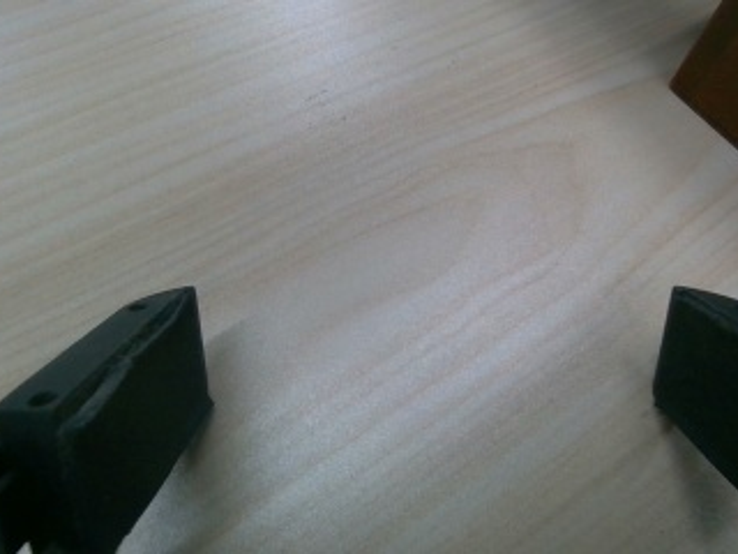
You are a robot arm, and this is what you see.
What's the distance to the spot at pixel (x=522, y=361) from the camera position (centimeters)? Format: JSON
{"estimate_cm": 10.3}
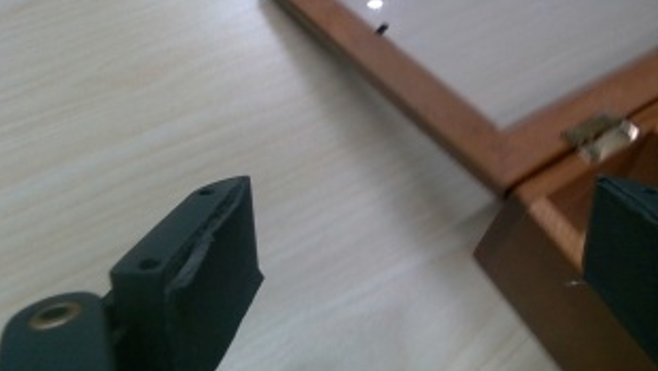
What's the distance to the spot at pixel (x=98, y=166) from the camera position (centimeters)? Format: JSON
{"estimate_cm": 20.5}
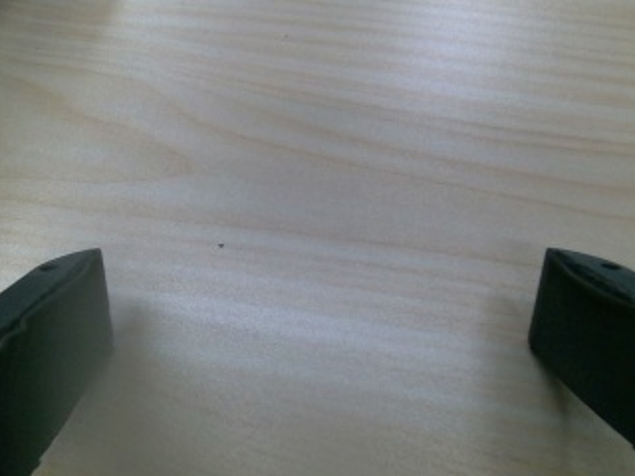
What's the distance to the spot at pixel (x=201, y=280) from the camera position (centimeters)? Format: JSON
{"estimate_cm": 10.1}
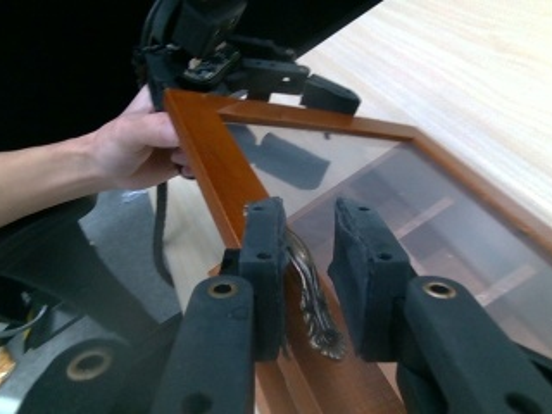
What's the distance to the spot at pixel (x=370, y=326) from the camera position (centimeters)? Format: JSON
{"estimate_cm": 8.2}
